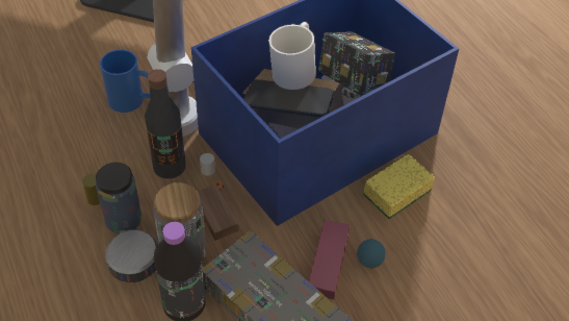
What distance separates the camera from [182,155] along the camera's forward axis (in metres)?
1.400

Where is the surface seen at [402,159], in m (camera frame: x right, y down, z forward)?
(0.212, -0.001, 1.409)

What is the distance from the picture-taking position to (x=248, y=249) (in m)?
1.267

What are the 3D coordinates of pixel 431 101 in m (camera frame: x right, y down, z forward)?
(0.264, -0.106, 1.400)

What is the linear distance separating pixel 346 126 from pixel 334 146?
4.2 cm

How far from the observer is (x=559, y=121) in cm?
153.1

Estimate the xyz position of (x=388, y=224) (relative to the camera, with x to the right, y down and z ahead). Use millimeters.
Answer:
(181, 111, 1366)

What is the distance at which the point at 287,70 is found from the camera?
132.6 centimetres

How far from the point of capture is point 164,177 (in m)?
1.418

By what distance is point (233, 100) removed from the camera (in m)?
1.267

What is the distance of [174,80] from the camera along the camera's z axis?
137.4 centimetres

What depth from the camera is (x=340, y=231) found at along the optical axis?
52.12 inches

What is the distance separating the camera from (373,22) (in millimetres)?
1504

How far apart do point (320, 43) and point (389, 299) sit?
52.8 cm
